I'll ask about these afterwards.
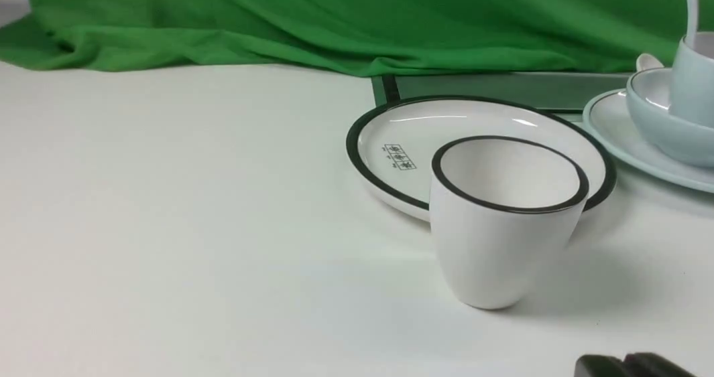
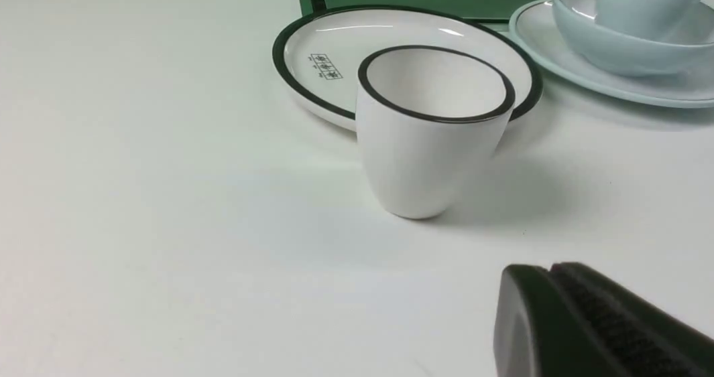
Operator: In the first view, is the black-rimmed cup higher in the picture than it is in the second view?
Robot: No.
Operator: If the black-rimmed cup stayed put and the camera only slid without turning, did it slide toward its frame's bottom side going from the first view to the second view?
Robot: Yes.
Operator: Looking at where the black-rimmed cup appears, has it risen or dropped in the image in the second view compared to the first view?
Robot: Risen.
